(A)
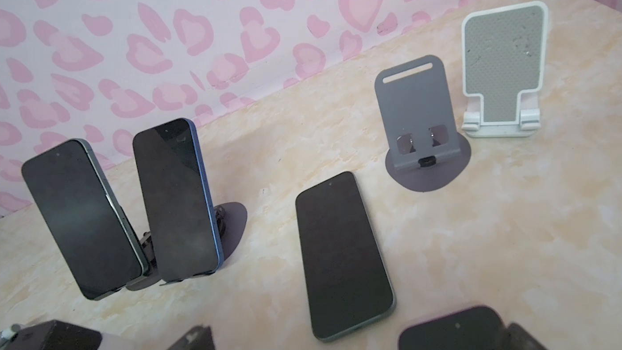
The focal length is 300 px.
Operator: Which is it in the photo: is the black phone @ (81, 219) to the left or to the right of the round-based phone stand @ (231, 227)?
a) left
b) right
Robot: a
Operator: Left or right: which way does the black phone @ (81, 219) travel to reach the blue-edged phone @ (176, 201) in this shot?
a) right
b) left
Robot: a
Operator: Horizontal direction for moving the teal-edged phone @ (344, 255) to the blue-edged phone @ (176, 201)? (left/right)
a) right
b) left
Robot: b
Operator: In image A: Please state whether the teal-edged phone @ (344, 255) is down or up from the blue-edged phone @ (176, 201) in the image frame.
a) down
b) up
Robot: a
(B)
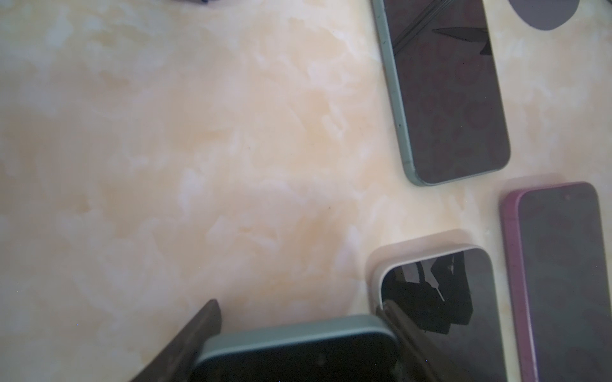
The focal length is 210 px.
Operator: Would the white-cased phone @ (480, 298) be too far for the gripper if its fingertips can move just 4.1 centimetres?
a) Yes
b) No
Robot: a
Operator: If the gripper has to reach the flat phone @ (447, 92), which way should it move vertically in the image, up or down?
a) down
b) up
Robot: b
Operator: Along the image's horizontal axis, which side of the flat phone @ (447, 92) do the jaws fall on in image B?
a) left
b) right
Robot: a
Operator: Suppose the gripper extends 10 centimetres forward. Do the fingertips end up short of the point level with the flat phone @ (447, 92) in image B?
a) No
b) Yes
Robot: a
